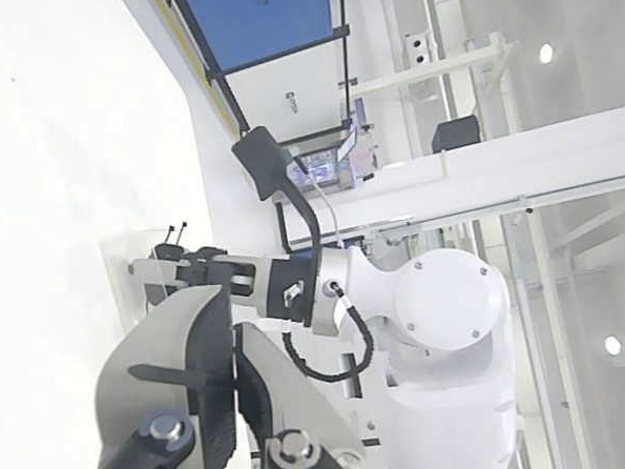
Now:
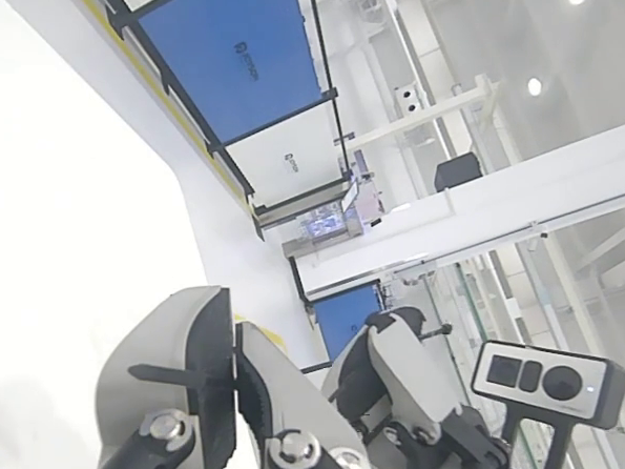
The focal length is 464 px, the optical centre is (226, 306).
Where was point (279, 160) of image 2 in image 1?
[280, 97]
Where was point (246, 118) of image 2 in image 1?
[250, 46]
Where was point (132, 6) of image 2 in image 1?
out of view
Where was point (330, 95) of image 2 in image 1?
[341, 32]
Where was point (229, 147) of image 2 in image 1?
[229, 76]
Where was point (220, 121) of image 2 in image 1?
[221, 45]
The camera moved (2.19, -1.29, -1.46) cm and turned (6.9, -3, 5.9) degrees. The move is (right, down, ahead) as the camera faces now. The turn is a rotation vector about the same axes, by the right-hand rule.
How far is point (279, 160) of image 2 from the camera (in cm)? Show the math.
Match in image 1: (280, 97)
Lens distortion: small
With the camera's turn undone = (280, 97) rotated by (-6.9, 3, -5.9) degrees = (284, 155)
Disparity in x = 284 - 279 = 5 px, too small to triangulate
Depth by eye ≈ 292.4 cm
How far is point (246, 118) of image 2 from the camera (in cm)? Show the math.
Match in image 1: (250, 46)
Lens distortion: small
With the camera's turn undone = (250, 46) rotated by (-6.9, 3, -5.9) degrees = (250, 112)
Disparity in y = 112 - 118 = -6 px, too small to triangulate
Depth by eye ≈ 249.4 cm
